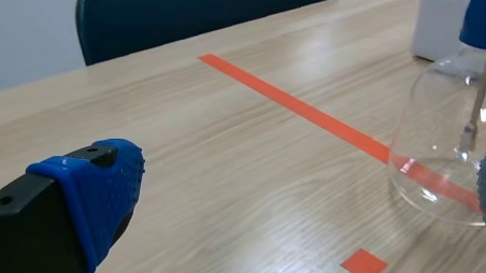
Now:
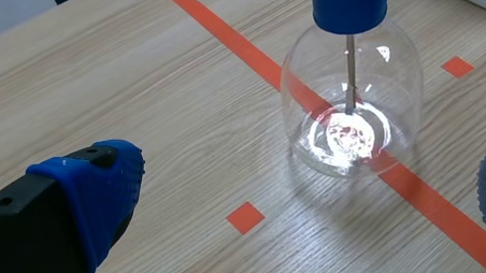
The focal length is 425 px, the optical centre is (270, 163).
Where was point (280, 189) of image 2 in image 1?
[395, 236]
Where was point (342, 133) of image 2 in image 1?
out of view
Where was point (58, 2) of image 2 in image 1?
[88, 64]
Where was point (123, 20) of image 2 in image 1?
[167, 82]
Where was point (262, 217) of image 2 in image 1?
[385, 265]
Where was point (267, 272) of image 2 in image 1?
out of view
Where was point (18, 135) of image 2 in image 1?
hidden
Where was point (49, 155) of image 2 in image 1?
hidden
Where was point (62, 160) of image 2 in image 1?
on the gripper
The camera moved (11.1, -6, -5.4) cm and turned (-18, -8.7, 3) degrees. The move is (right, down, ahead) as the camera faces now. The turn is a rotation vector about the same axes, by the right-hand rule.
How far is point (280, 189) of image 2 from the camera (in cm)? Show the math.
Match in image 1: (395, 236)
Lens distortion: small
Without the rotation = (395, 236) rotated by (18, 8.7, -3) degrees = (469, 93)
Shift in x = 469 - 280 = 189 px
Pixels from centre = 469 - 270 = 199 px
Depth = (focal length · move right - pixels from centre · move ahead) / shift = (425 · 11.1 - 199 · (-5.4)) / 189 = (4717.5 - (-1074.6)) / 189 = 5792.1 / 189 = 30.6 cm
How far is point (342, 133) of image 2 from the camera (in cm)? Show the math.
Match in image 1: out of view, so can't triangulate
Depth by eye ≈ 25.7 cm
